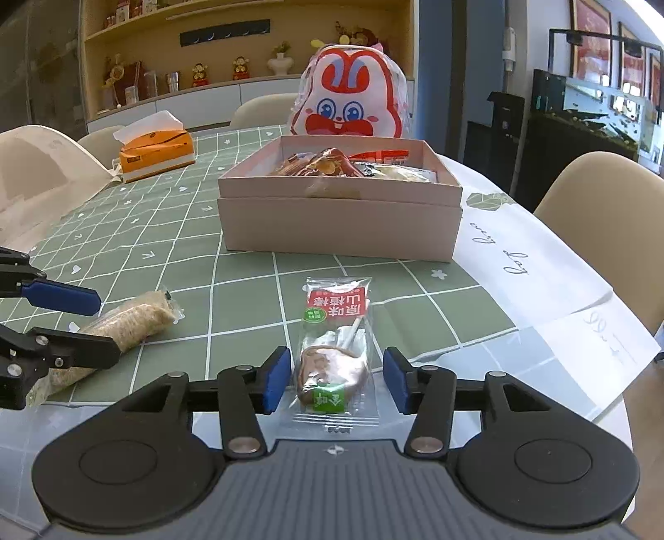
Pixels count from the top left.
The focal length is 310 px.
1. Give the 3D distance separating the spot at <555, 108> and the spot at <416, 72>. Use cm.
About 118.6 cm
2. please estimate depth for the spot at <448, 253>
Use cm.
About 24.6 cm
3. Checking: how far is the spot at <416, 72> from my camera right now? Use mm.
About 1233 mm
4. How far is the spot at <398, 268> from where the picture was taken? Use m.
About 0.241 m
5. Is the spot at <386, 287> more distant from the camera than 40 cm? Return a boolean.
False
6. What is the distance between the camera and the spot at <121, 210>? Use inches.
About 14.7 in
